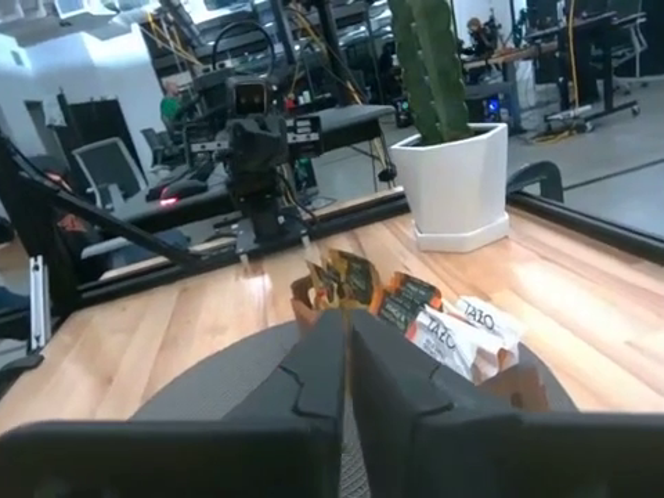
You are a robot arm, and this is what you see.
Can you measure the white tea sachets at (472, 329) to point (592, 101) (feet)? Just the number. 17.7
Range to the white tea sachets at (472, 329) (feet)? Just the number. 0.9
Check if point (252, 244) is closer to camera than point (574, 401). Nope
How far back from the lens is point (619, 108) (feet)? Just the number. 14.8
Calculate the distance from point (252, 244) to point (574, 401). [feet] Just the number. 1.8
